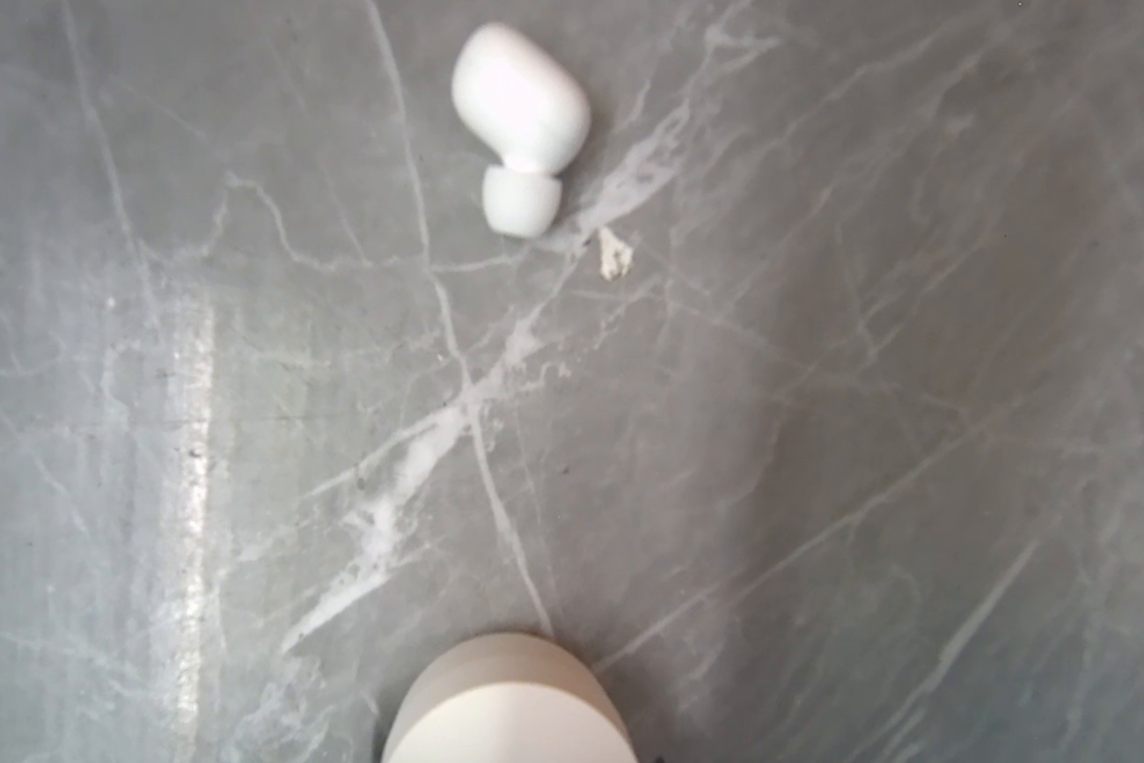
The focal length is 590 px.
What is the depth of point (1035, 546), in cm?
10.8
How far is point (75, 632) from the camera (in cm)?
10.5
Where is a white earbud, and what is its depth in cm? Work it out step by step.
Position in the image: (518, 99)
Opposite edges: (481, 139), (588, 108)
Span in pixels = sqrt((588 - 481)**2 + (139 - 108)**2) = 111 px
Real span ~ 1.6 cm
Depth = focal length * real span / span in pixels = 590 * 1.6 / 111 = 8.5 cm
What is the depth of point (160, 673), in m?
0.11
